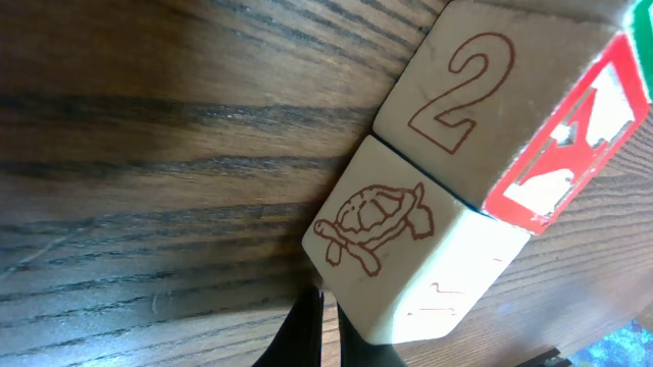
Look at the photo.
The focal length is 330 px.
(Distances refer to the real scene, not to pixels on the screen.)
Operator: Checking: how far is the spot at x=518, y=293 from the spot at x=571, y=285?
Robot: 8.7 cm
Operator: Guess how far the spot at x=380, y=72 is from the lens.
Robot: 6.5 cm
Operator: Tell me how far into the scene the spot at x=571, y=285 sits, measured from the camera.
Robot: 24.0 cm
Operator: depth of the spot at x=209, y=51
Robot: 4.9 cm
